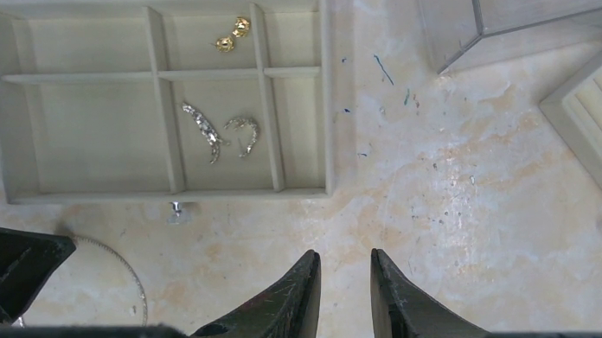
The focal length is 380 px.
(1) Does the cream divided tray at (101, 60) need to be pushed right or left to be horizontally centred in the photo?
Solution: right
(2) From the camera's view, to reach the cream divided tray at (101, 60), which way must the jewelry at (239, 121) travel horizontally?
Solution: left
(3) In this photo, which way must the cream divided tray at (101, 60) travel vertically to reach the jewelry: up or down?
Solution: down
